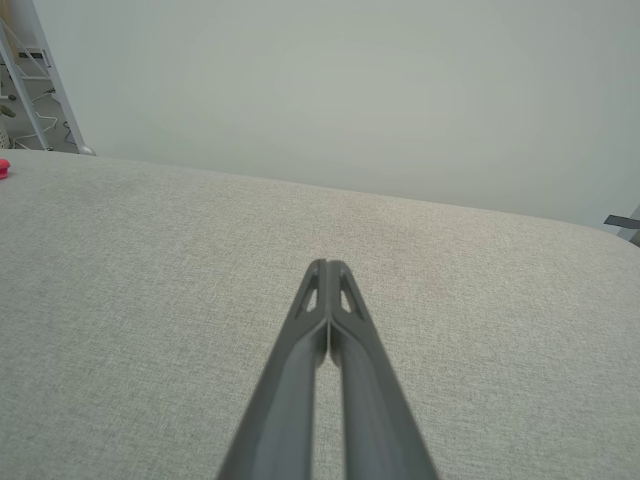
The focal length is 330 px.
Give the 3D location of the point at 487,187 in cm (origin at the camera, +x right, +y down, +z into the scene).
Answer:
(31.3, -9.9, 61.1)

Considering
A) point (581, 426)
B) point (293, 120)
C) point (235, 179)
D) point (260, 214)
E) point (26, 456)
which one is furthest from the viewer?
point (293, 120)

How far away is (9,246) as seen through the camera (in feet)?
0.998

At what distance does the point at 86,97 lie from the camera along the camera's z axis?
689 millimetres

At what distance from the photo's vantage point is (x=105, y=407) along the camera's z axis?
0.202 metres

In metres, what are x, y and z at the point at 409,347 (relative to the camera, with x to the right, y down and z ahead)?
(0.068, 0.082, 0.250)

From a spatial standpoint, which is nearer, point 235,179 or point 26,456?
point 26,456

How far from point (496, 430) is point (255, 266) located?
0.221 m

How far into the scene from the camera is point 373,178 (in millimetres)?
652

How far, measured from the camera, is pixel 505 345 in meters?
0.260

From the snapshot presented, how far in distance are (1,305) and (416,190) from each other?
0.615 meters

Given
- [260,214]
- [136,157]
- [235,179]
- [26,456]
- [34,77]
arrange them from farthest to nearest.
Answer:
[34,77] → [136,157] → [235,179] → [260,214] → [26,456]

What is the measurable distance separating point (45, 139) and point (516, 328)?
5.617ft

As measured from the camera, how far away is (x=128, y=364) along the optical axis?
0.733ft

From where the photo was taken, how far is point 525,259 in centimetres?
35.4

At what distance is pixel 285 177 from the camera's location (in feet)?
2.276

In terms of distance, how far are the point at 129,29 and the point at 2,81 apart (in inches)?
80.92

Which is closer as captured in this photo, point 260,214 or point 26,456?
point 26,456

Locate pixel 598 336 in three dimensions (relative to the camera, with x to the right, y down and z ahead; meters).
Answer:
(0.241, 0.083, 0.278)

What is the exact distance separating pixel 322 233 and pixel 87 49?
65.0cm

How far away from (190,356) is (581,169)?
664mm

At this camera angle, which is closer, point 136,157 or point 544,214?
point 544,214

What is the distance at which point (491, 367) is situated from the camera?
0.242 metres
